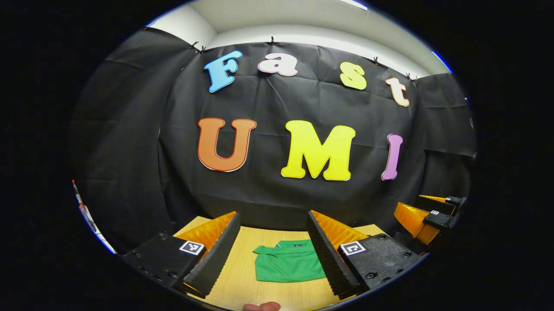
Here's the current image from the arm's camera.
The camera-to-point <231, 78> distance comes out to 0.581 m.
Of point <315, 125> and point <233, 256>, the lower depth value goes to point <233, 256>.
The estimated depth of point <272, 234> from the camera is 0.579 m.
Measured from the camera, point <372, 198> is 0.581 m away.
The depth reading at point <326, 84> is 0.574 m.
